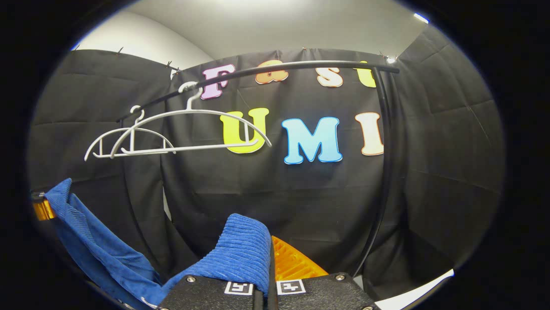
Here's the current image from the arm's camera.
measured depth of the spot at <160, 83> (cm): 92.5
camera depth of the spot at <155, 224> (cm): 73.7
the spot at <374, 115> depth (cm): 83.2
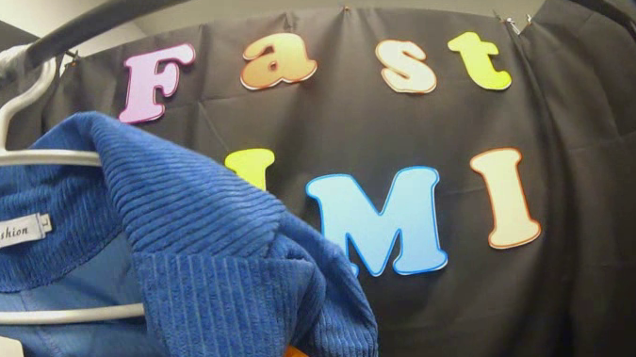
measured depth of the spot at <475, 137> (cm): 76.7
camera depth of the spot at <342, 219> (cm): 70.5
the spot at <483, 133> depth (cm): 77.2
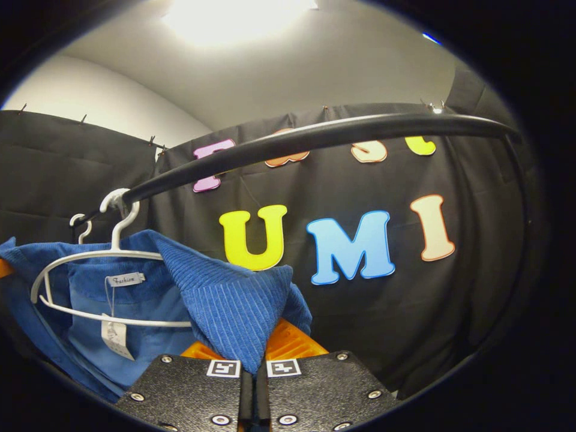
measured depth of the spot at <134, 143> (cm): 87.8
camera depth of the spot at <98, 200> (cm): 58.9
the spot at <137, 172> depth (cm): 86.4
